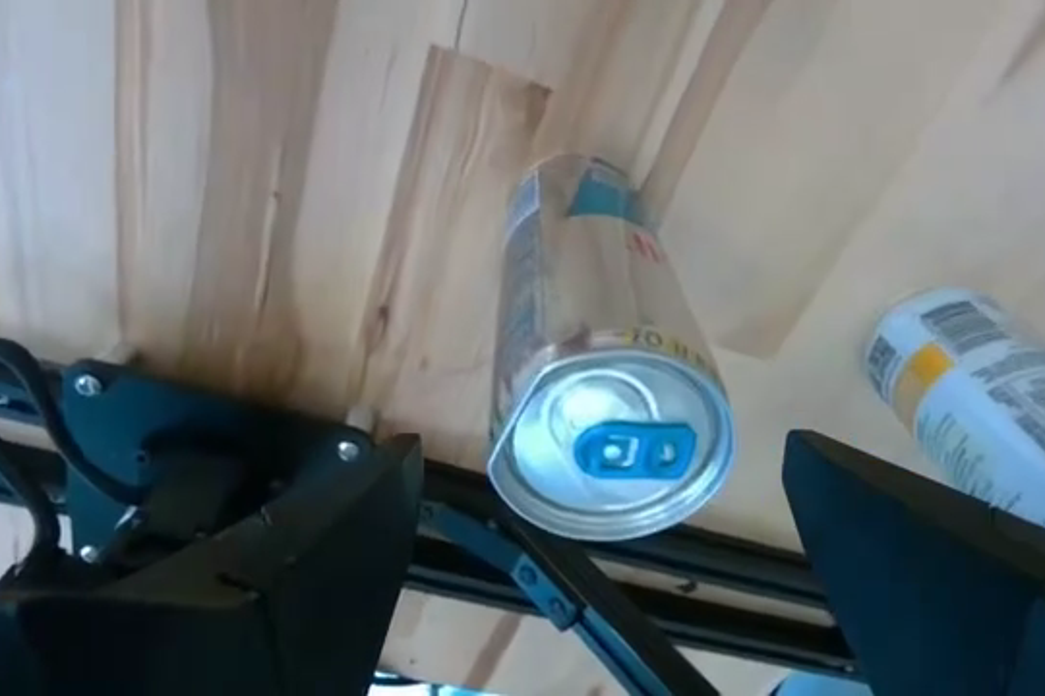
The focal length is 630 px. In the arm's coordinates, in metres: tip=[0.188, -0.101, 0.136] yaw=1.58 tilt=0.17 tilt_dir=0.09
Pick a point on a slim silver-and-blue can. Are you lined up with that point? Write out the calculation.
Slim silver-and-blue can: at (577, 271)
Spot straight below the gripper: (601, 401)
Offset right in the picture ≈ -0.004 m
Offset up in the picture ≈ 0.016 m
Picture right, in the arm's axes = (cos(yaw), sin(yaw)) = (cos(1.58), sin(1.58)) = (-0.009, 1.000)
Picture up, in the arm's axes = (-sin(yaw), cos(yaw)) = (-1.000, -0.009)
Move = offset right * picture right + offset up * picture up = -0.004 * (-0.009, 1.000) + 0.016 * (-1.000, -0.009) = (-0.016, -0.004) m
Target = tip + move = (0.188, -0.101) + (-0.016, -0.004) = (0.172, -0.105) m
Distance to move = sqrt((-0.016)^2 + (-0.004)^2) = 0.016 m
Lined up (within 0.02 m)? 0.016 < 0.02, so yes
